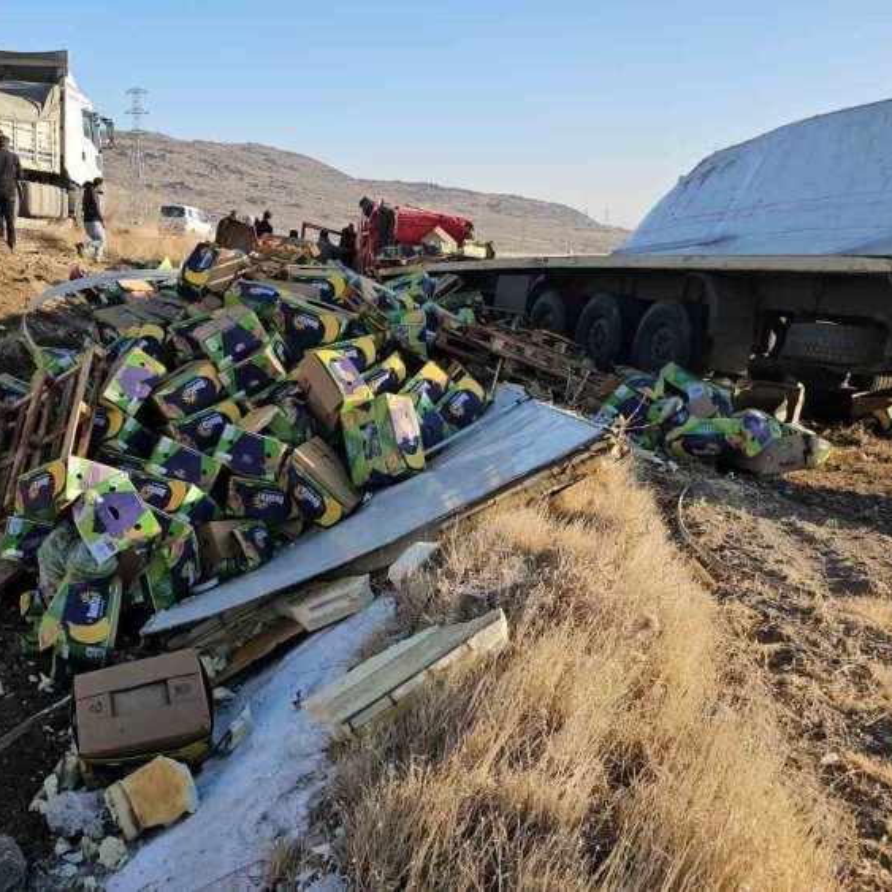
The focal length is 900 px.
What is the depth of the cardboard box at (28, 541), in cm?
500.0
